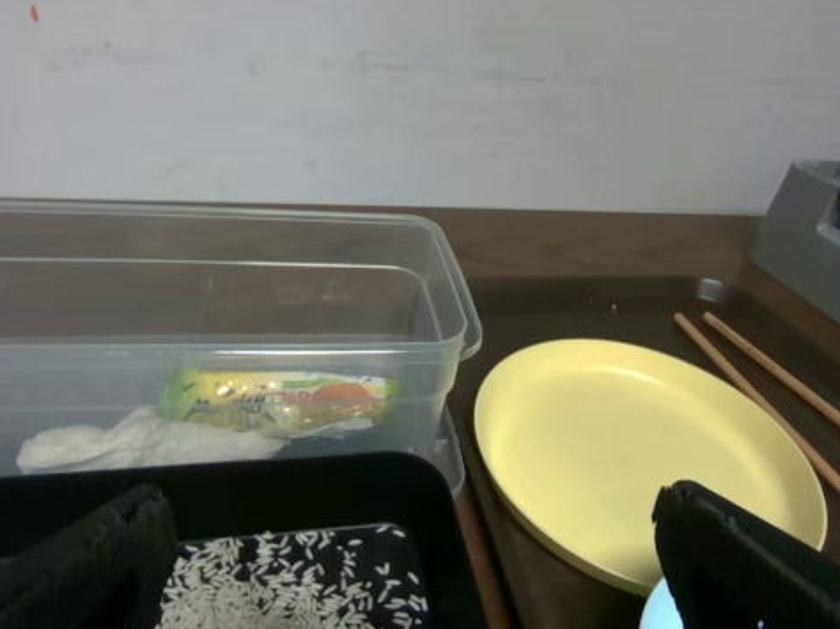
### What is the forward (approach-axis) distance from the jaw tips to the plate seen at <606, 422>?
About 21.4 centimeters.

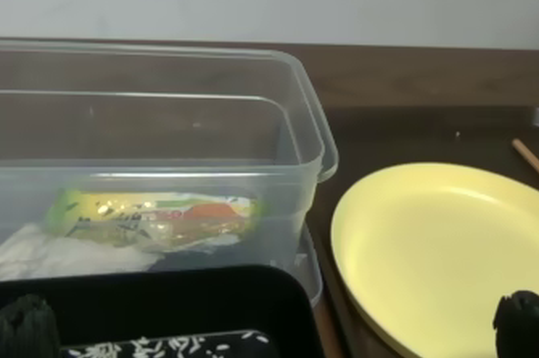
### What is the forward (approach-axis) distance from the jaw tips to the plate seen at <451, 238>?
About 21.4 centimeters.

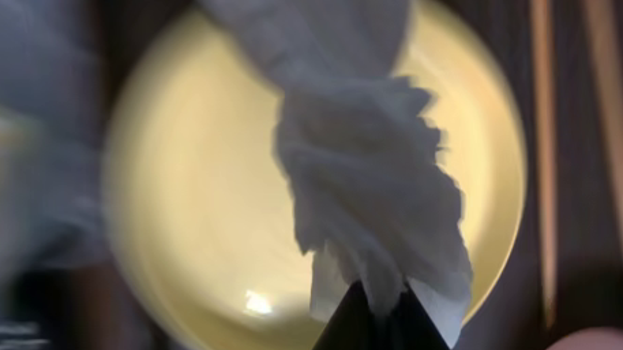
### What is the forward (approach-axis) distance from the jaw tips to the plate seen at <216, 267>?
About 9.6 centimeters.

